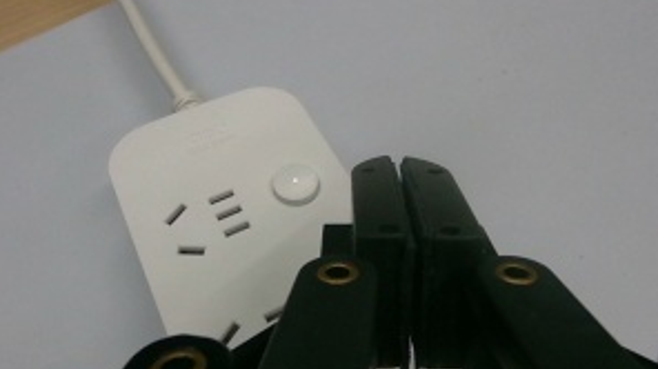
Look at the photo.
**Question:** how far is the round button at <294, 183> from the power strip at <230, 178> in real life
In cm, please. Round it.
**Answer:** approx. 2 centimetres

